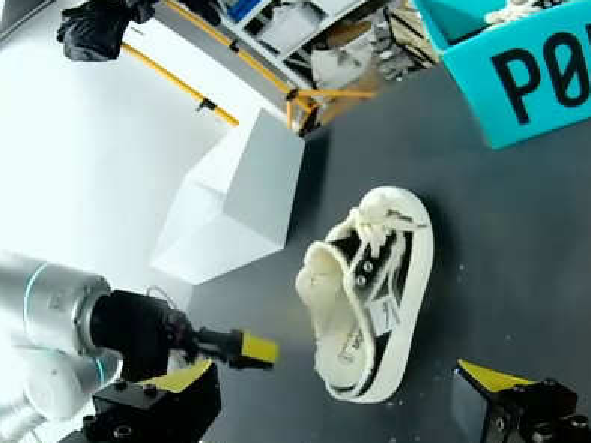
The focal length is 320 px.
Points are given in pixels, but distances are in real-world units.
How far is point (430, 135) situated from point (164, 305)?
0.423 m

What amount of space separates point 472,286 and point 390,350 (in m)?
0.109

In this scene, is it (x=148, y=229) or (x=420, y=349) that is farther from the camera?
(x=148, y=229)

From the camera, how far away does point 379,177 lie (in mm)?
480

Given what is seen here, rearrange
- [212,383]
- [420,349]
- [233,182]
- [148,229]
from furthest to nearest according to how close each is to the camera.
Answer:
[148,229]
[233,182]
[420,349]
[212,383]

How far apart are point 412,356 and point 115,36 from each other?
1604 millimetres

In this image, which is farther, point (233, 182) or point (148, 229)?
point (148, 229)

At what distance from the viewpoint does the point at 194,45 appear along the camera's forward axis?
1.947m

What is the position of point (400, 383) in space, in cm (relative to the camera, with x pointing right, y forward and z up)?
(10.7, 28.7, -16.9)

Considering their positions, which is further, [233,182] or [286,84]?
[286,84]

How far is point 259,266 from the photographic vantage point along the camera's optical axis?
61.7 centimetres

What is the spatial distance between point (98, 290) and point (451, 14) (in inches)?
25.80

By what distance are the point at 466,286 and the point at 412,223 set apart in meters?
0.089

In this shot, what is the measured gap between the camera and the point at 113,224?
1515 millimetres

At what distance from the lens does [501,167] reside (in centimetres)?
32.1

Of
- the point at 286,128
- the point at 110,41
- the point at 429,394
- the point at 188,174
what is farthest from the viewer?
the point at 110,41

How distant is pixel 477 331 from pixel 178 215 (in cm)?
79.8

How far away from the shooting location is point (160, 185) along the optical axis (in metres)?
1.745

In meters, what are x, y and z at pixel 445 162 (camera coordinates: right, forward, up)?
(0.201, 0.392, 0.084)

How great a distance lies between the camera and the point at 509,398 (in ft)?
0.181

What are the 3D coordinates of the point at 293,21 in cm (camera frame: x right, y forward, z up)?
(-5.4, 190.1, 139.6)

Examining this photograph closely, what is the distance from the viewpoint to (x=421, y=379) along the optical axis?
0.273m

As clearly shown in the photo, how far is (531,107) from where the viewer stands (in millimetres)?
270
